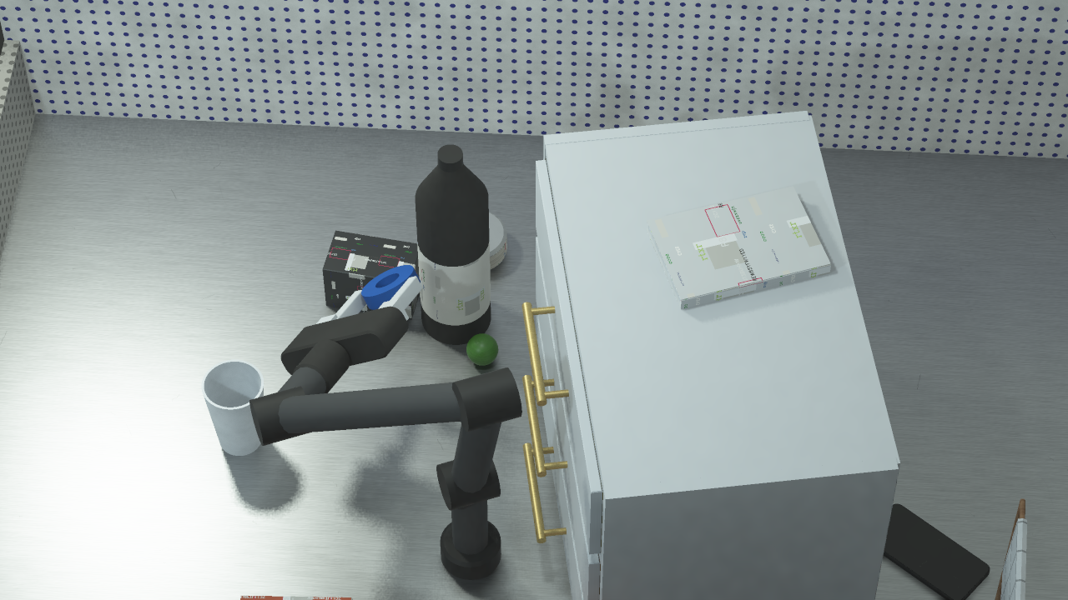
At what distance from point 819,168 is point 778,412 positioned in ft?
1.126

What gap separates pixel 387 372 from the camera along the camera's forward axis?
331.3 centimetres

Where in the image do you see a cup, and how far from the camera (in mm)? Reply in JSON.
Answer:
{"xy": [233, 404], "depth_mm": 3237}

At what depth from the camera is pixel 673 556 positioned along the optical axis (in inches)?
109.84

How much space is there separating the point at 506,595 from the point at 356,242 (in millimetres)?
517

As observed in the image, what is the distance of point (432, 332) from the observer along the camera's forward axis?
131.42 inches

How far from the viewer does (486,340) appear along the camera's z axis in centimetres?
329.4

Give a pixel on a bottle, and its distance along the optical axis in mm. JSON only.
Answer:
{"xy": [453, 250], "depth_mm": 3194}

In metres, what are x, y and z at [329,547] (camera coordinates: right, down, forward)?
(-0.242, 0.293, 3.151)

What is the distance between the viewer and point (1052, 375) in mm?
3309

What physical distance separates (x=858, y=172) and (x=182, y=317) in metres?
0.907

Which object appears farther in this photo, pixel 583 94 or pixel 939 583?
pixel 583 94

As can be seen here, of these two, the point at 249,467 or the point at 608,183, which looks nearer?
the point at 608,183

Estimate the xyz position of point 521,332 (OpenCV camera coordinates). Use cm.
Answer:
(-1.5, 4.1, 335.1)

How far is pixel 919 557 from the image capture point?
3.132 m

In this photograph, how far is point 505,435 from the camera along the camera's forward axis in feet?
10.671

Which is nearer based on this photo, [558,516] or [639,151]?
[639,151]

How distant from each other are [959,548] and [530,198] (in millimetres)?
749

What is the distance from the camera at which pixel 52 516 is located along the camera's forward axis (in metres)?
3.179
